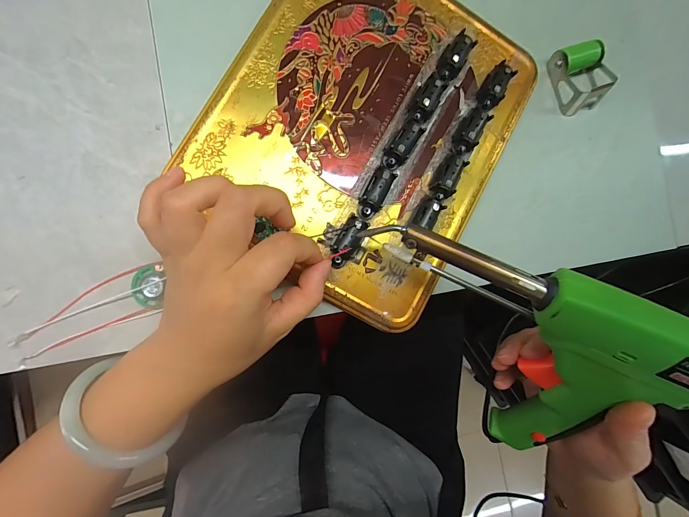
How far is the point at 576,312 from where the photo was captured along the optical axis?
0.159 metres

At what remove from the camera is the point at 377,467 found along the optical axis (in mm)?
323

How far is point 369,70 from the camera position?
0.746 feet

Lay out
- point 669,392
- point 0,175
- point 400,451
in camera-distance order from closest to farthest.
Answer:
point 669,392
point 0,175
point 400,451

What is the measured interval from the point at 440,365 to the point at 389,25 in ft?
1.301

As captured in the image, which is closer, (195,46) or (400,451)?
(195,46)

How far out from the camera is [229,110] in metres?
0.212

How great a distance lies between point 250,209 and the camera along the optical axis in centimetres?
14.8

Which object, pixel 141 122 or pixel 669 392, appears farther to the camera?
pixel 141 122

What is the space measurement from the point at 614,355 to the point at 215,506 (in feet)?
1.099

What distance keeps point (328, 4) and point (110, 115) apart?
0.162 meters

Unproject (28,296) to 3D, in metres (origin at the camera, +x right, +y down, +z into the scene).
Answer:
(-0.195, 0.024, 0.202)

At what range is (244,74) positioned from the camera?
0.702ft

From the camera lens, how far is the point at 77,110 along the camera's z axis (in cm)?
21.0

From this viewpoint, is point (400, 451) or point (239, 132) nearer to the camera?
point (239, 132)

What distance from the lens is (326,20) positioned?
8.79 inches

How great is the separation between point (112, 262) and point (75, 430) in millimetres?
95

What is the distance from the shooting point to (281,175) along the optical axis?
21.7 cm

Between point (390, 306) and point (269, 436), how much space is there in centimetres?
20.9

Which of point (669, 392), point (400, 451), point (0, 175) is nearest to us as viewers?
point (669, 392)

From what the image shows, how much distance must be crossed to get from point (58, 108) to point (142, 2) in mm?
90

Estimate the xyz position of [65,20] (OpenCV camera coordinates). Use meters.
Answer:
(-0.177, -0.152, 0.208)

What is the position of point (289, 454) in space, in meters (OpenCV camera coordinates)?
(-0.052, 0.186, 0.310)
